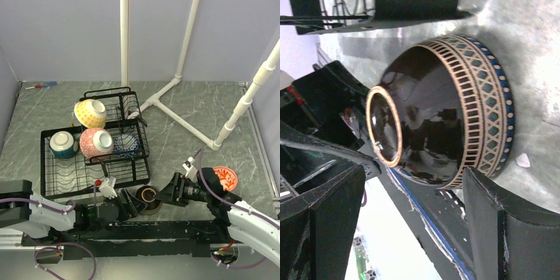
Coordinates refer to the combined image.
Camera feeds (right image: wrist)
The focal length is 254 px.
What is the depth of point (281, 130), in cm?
19.8
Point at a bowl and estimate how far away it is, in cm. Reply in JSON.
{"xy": [446, 133], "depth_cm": 13.5}
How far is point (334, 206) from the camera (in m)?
0.099
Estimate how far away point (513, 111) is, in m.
0.145
